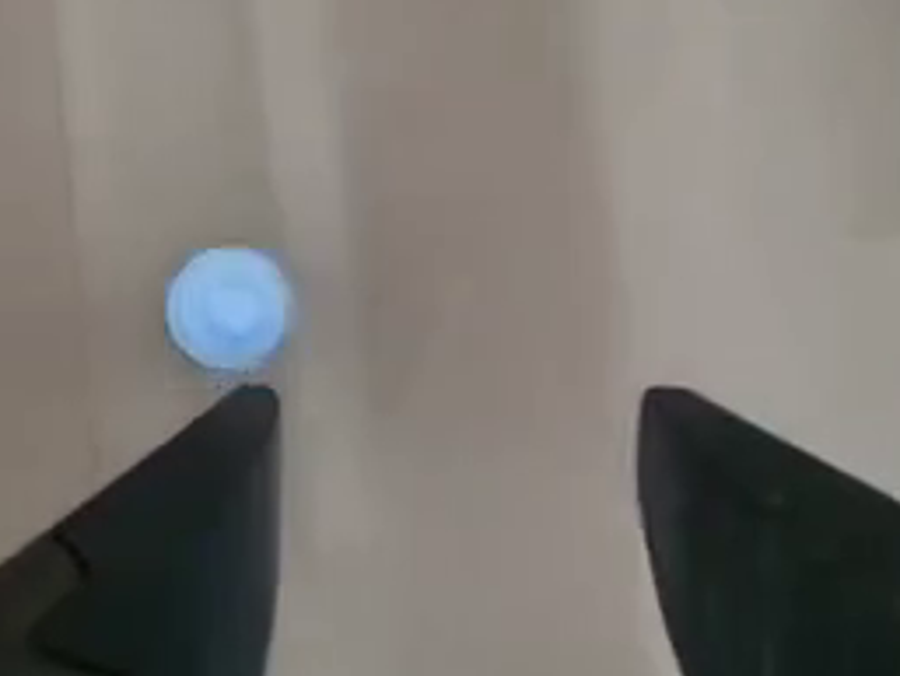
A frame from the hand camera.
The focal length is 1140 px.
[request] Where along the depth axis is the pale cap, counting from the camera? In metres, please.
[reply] 0.192 metres
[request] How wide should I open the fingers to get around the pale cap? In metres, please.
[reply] 0.022 metres
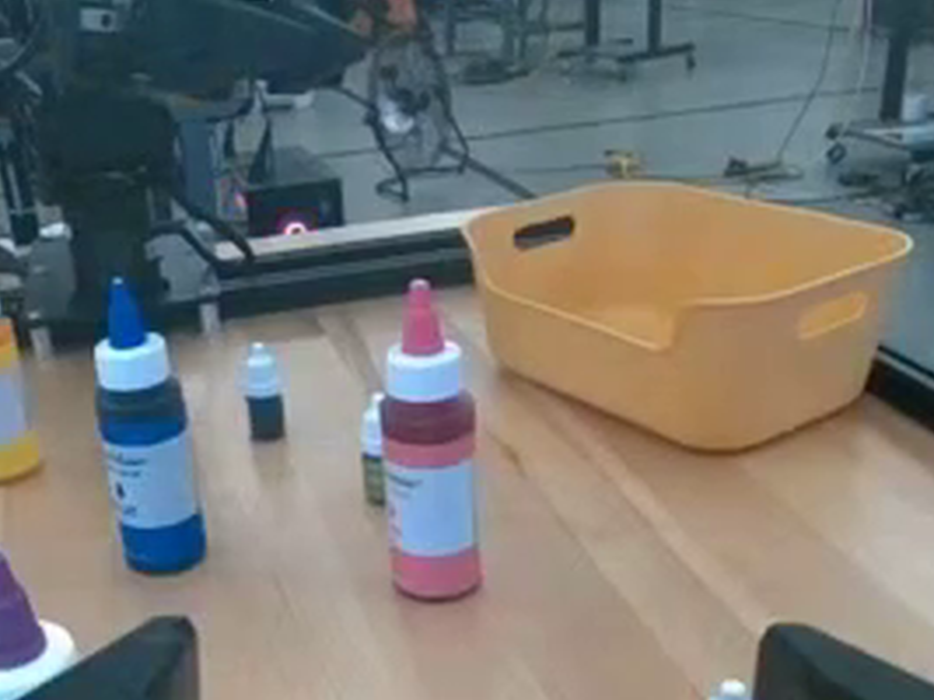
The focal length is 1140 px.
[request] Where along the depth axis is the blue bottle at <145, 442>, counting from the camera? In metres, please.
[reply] 0.431 metres
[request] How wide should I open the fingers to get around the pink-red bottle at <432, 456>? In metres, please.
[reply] 0.032 metres
